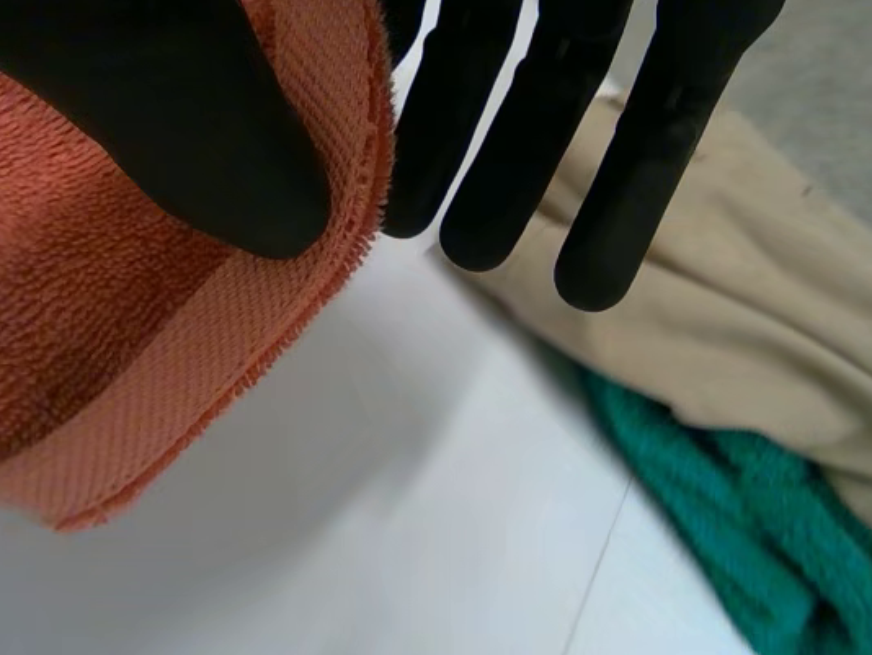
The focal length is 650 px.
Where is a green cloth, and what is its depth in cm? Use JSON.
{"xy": [745, 541], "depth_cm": 24.8}
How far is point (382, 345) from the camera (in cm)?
22.5
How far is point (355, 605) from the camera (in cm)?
18.3
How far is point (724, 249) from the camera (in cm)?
24.1
